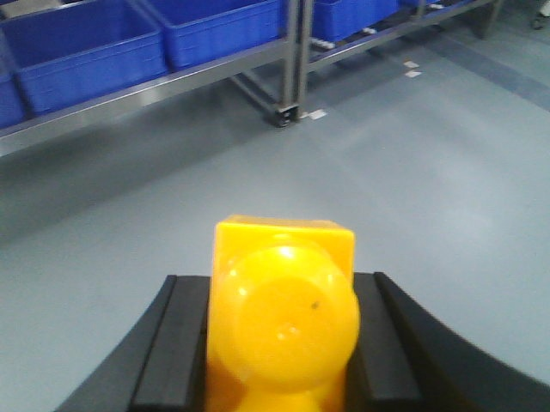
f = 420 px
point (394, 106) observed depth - 1.97 meters
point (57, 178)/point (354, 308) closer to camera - Point (354, 308)
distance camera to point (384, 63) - 2.24 meters
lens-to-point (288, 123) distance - 1.86 meters
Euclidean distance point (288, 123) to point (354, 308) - 1.80 meters
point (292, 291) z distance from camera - 0.09 meters
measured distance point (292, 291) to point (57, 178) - 1.75 meters
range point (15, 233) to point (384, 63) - 1.84 meters
